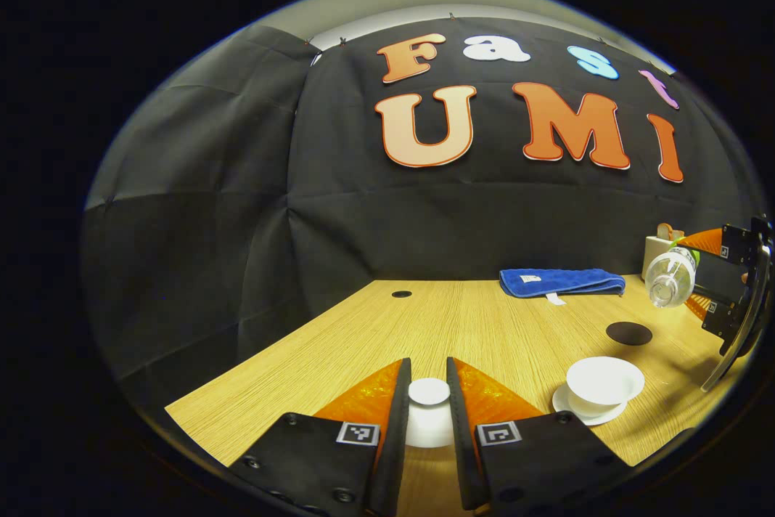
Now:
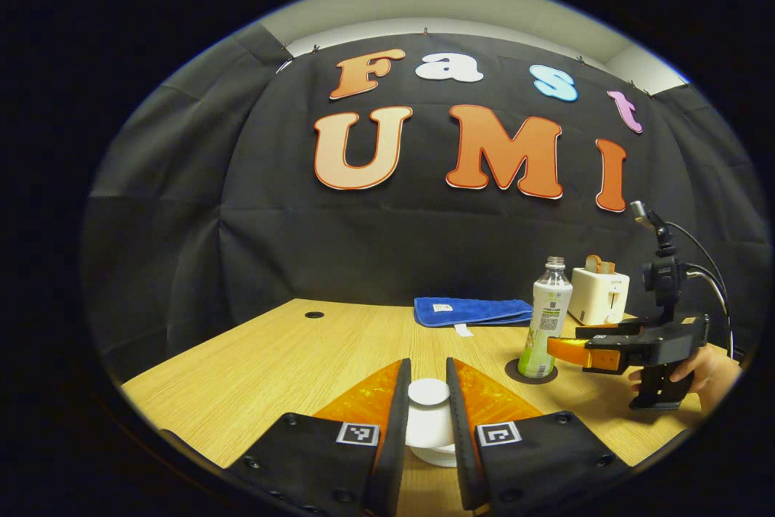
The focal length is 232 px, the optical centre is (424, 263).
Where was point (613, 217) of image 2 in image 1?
[674, 187]
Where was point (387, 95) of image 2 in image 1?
[443, 76]
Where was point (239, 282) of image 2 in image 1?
[315, 268]
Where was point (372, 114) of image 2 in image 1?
[435, 94]
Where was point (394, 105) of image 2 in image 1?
[455, 85]
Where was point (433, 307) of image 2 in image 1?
[521, 278]
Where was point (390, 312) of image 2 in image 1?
[477, 286]
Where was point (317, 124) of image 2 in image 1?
[378, 107]
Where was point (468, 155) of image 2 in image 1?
[540, 128]
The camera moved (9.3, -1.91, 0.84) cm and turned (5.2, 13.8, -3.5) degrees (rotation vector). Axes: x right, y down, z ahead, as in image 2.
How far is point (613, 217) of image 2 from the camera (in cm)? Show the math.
Match in image 1: (674, 187)
Lens distortion: too large to triangulate
Depth: about 53.3 cm
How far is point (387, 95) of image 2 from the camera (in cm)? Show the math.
Match in image 1: (443, 76)
Lens distortion: too large to triangulate
Depth: about 55.8 cm
